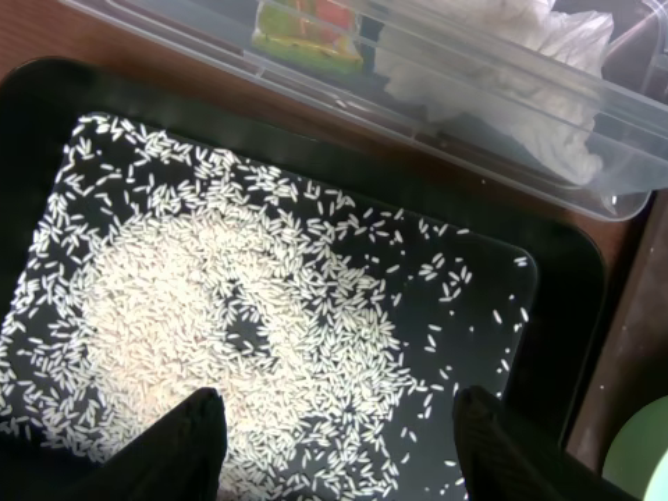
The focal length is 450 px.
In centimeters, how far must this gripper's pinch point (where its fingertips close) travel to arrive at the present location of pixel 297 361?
13.0

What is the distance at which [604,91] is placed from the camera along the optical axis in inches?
5.03

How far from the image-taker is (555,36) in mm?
199

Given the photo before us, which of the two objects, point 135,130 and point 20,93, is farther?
point 135,130

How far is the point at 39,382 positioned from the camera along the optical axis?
21.9 cm

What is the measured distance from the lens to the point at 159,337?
22.1 centimetres

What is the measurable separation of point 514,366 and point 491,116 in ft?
0.40

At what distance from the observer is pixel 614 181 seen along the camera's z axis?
220 millimetres

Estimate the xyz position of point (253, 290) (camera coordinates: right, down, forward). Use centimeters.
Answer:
(-3.9, 2.0, 22.3)

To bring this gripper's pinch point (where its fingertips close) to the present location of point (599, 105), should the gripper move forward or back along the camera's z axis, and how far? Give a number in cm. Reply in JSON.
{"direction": "forward", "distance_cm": 4.0}

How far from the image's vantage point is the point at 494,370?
0.739ft

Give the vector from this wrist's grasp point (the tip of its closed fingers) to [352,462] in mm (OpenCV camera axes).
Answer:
(10, 71, 128)

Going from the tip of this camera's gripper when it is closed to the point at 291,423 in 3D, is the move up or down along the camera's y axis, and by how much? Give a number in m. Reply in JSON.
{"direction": "down", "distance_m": 0.051}

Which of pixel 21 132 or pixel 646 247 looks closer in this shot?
pixel 21 132

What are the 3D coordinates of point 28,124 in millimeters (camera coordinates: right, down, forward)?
(-138, -57, 203)

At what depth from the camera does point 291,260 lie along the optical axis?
224 mm

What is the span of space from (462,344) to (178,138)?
175mm

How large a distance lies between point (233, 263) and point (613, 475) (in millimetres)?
207

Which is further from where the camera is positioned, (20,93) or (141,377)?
(141,377)

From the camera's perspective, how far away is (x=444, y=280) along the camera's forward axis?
22.6 cm

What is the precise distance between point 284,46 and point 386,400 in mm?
180

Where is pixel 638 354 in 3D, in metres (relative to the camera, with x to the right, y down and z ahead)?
(0.155, 0.053, 0.228)

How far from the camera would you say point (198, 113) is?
0.22 meters

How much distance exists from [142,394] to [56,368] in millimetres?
44

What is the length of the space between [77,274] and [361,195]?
145 mm
